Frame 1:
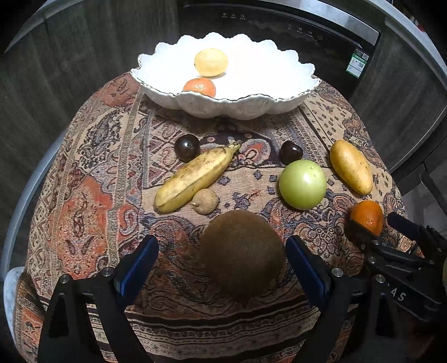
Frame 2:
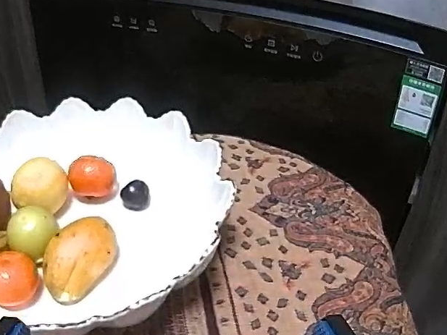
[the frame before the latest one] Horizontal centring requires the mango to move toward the left.
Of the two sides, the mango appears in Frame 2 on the left.
